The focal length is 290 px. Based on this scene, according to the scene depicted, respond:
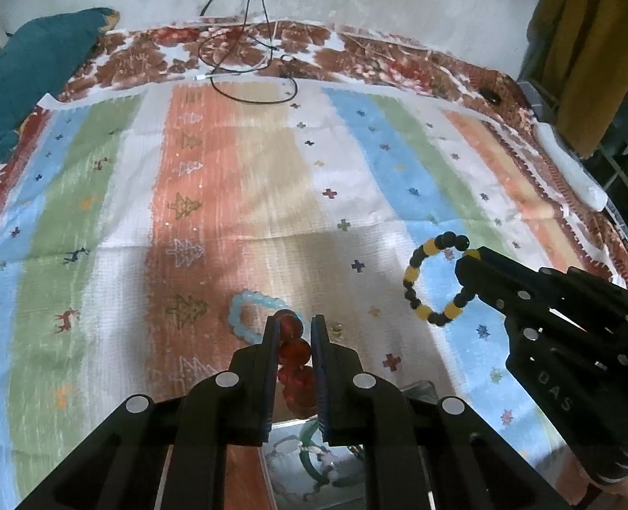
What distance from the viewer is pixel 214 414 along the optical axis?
6.0 centimetres

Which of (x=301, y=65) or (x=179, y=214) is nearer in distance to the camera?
(x=179, y=214)

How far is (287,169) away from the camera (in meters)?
0.393

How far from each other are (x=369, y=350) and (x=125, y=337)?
9.33 inches

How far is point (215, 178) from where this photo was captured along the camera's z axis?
356mm

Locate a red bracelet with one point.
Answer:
[297,359]

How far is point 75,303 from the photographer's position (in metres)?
0.222

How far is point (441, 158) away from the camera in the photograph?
51.2cm

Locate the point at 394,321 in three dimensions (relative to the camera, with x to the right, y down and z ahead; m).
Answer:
(0.087, 0.071, 0.299)

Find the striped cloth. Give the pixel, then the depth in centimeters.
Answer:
(242, 208), 34.0 centimeters

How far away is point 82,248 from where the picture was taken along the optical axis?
0.256m

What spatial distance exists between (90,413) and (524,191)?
854 millimetres

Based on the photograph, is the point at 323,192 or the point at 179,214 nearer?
the point at 179,214

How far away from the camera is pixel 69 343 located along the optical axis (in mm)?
199

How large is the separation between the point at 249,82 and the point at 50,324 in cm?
55.6

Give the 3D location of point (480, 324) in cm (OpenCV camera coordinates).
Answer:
(21.1, 8.6, 31.7)

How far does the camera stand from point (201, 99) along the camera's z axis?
455mm

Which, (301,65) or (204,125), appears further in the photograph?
(301,65)

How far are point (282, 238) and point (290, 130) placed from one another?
22.2cm
